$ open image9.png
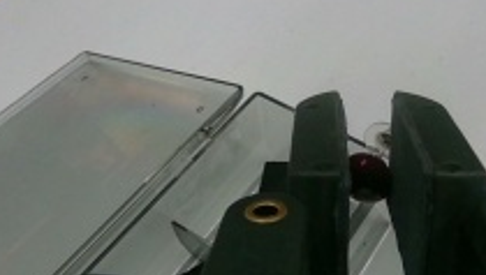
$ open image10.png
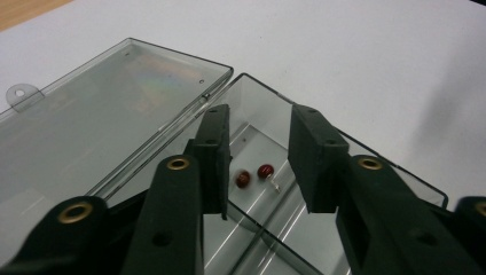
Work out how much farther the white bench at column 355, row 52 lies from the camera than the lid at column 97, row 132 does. 6.5 cm
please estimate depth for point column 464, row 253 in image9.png 7.9 cm
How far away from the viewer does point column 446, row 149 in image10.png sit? 18.5 cm
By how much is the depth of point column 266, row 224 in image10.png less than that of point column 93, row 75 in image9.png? 15.5 cm
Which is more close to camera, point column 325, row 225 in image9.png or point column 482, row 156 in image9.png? point column 325, row 225 in image9.png
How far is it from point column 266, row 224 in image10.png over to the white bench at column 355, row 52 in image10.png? 18.6 cm
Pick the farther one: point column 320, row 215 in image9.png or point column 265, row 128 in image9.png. point column 265, row 128 in image9.png
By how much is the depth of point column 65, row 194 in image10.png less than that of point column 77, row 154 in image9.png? 11.7 cm
